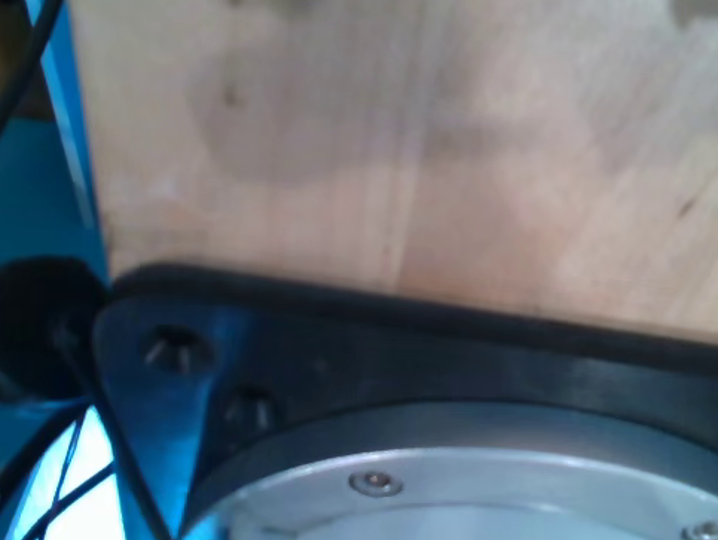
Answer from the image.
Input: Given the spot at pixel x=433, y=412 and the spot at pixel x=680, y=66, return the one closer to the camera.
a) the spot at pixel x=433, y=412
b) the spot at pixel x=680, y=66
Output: b) the spot at pixel x=680, y=66
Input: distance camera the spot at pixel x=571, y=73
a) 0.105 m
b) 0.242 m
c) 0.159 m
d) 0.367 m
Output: a) 0.105 m
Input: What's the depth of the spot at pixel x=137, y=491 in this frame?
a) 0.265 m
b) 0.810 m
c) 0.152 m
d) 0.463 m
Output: c) 0.152 m
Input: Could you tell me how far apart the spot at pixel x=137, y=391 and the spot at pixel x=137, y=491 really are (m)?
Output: 0.017 m.
